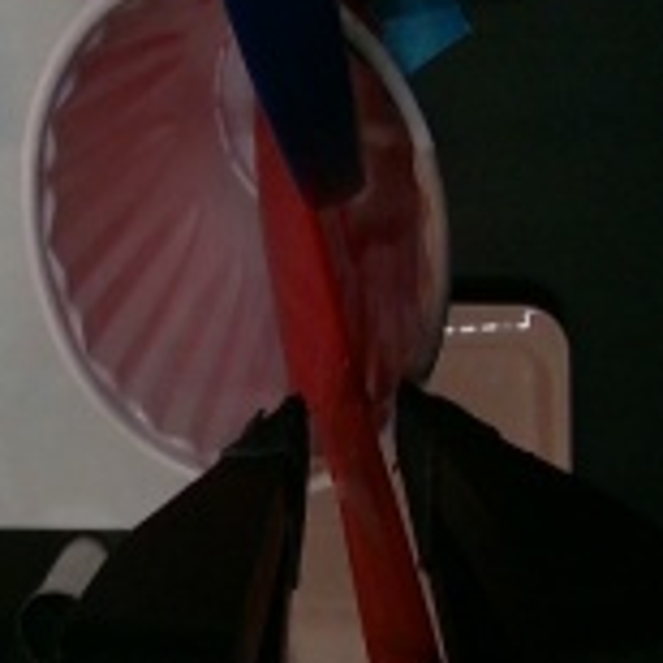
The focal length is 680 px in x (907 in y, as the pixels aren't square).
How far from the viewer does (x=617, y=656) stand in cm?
7.1

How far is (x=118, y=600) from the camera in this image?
7.7 centimetres

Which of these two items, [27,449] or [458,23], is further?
[27,449]

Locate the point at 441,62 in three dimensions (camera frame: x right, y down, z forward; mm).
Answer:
(39, -72, 243)

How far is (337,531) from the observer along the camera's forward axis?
0.33m

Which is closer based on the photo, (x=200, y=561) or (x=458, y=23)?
(x=200, y=561)

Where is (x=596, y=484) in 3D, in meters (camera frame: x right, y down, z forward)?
(0.119, 0.051, 0.303)

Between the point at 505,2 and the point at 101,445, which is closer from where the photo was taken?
the point at 505,2

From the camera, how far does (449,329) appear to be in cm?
28.0

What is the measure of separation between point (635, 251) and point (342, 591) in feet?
0.61

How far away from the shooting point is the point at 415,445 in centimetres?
12.8

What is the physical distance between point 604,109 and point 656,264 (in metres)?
0.05

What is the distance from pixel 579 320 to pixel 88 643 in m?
0.24

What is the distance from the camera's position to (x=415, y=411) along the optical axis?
0.13 meters

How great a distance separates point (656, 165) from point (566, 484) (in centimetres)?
18.3

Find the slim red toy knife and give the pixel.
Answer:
(372, 531)

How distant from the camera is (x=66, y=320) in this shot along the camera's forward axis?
0.15 m

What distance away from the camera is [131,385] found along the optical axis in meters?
0.16
